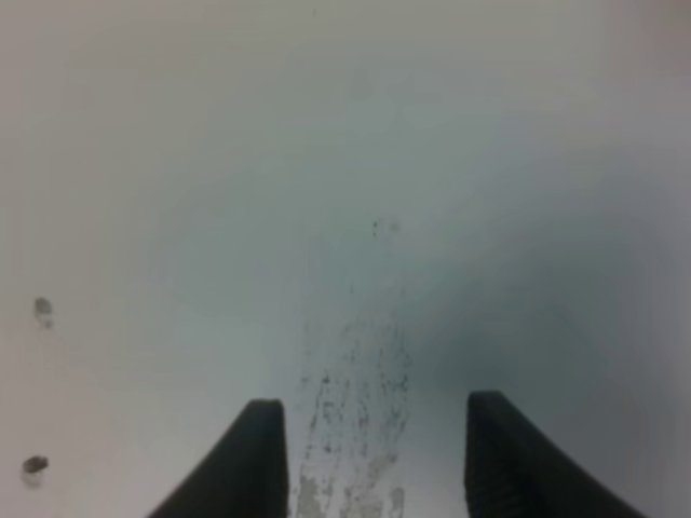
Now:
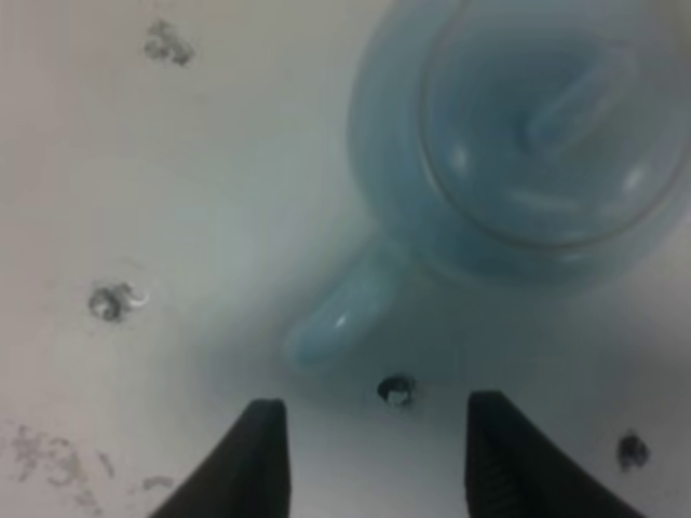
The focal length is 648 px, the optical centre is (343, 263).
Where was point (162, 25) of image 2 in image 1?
out of view
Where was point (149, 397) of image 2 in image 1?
out of view
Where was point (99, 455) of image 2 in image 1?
out of view
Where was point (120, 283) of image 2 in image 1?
out of view
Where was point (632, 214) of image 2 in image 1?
out of view
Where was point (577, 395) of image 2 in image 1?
out of view
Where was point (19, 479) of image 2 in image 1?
out of view
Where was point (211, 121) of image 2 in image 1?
out of view
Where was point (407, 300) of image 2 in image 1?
out of view
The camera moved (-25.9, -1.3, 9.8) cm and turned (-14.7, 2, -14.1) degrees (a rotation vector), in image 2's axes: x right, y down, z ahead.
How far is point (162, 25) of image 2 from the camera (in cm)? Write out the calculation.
In image 1: out of view, so can't triangulate
Depth by eye ≈ 17.7 cm
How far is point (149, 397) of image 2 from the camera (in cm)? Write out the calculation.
In image 1: out of view, so can't triangulate
Depth by eye ≈ 18.6 cm
